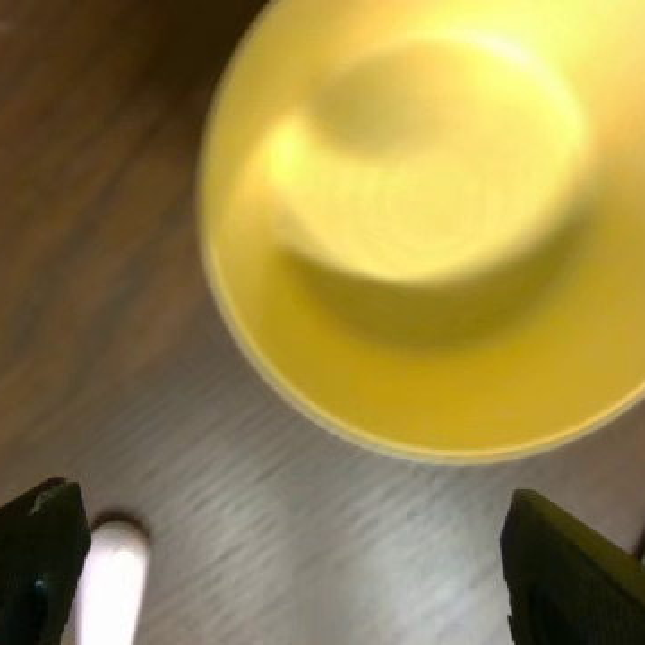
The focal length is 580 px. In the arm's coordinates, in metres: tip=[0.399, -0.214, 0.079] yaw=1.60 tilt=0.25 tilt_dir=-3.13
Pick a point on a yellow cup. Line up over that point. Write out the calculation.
Yellow cup: pixel (481, 154)
Going straight down, the gripper lands at: (286, 377)
Gap right in the image ≈ 0.056 m
Gap up in the image ≈ 0.068 m
Image right, in the arm's axes = (cos(yaw), sin(yaw)) = (cos(1.60), sin(1.60)) = (-0.029, 1.000)
Image up, in the arm's axes = (-sin(yaw), cos(yaw)) = (-1.000, -0.029)
Move = gap right × image right + gap up × image up = 0.056 × (-0.029, 1.000) + 0.068 × (-1.000, -0.029) = (-0.070, 0.054) m
New position = tip + move = (0.399, -0.214) + (-0.070, 0.054) = (0.329, -0.160) m
Length of the move = √((-0.070)² + 0.054²) = 0.088 m
Lined up before the move (within 0.02 m)? 0.088 ≥ 0.02, so no
